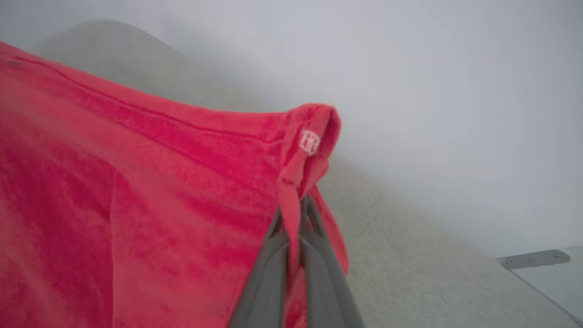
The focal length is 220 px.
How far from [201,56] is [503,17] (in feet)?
1.79

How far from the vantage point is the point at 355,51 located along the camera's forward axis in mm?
331

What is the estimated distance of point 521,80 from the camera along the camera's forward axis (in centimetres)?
24.5

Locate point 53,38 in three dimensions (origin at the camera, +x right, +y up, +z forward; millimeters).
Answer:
(-482, 254, 427)

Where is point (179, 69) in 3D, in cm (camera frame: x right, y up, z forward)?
(-20.2, 17.0, 40.4)

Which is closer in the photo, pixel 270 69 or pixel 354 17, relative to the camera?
pixel 354 17

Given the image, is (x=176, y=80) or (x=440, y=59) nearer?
(x=440, y=59)

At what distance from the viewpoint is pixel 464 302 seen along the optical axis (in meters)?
0.27

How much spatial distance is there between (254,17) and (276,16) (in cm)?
4.6

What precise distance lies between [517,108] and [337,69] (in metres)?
0.25

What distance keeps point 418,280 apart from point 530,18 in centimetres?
30.4

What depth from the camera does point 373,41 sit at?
0.31 m

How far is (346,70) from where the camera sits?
36.3cm

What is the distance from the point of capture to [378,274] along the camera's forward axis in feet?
0.87

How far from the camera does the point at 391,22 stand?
0.28 meters

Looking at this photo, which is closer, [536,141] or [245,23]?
[536,141]

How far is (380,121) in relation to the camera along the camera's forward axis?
1.320 ft
